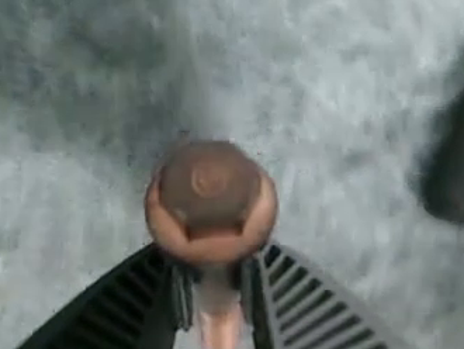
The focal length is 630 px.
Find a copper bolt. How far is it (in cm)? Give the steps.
Pixel: (211, 203)
Opposite edges: (148, 225), (249, 256)
Apparent size = sqrt((249 - 148)^2 + (256 - 225)^2) = 106 px
Actual size: about 1.7 cm
Distance from the camera = focal length * actual size / apparent size = 630 * 1.7 / 106 = 10.1 cm
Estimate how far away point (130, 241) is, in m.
0.152
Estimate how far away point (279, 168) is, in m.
0.157
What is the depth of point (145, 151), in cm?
15.0
